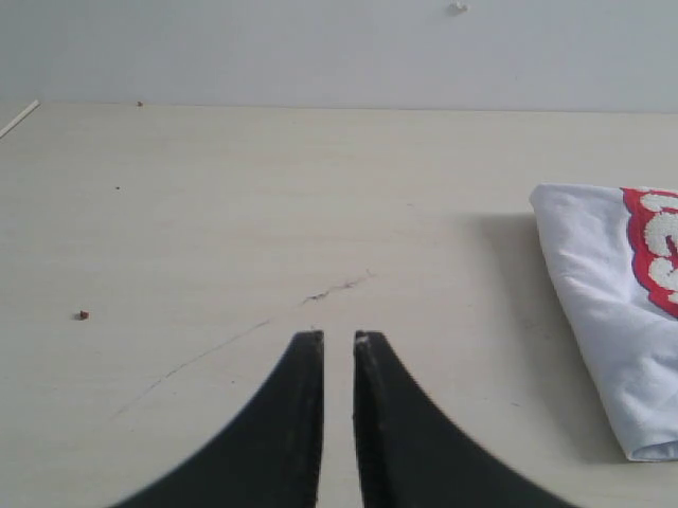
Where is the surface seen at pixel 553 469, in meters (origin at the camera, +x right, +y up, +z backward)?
(0.115, -0.127, -0.279)

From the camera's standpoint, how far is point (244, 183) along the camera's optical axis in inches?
20.20

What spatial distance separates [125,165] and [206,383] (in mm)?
299

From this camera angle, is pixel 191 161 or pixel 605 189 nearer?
pixel 605 189

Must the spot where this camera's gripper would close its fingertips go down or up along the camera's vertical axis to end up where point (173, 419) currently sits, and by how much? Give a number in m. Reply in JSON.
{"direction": "down", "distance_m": 0.075}

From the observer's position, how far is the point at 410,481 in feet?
0.209

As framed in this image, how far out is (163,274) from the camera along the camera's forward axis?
15.67 inches

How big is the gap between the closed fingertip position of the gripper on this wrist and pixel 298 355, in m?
0.022

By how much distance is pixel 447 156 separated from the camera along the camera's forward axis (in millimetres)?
577

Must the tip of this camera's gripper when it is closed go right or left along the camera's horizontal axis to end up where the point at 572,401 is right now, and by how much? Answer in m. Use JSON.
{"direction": "right", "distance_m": 0.139}

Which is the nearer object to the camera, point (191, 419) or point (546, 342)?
point (191, 419)

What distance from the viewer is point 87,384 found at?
0.316m

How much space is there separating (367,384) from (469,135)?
1.821 feet

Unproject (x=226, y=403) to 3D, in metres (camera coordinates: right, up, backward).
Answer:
(-0.065, -0.102, -0.308)

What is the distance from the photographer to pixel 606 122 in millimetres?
664

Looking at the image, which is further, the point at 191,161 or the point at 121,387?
the point at 191,161

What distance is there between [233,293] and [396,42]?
1.285 ft

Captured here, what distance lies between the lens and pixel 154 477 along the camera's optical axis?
0.268 metres

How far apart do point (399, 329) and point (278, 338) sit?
8.3 cm

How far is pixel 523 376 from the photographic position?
32.9 cm

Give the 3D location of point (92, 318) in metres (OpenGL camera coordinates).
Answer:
(-0.167, -0.060, -0.360)

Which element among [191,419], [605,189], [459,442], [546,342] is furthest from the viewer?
[605,189]

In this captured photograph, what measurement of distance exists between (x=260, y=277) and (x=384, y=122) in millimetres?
323

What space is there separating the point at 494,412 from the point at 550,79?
1.631 ft

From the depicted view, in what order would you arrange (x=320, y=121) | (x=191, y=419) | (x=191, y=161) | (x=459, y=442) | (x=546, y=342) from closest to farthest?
(x=459, y=442) → (x=191, y=419) → (x=546, y=342) → (x=191, y=161) → (x=320, y=121)

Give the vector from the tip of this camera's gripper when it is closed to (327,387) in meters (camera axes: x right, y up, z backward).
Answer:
(-0.007, -0.064, -0.198)

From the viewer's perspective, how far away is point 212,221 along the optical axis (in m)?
0.457
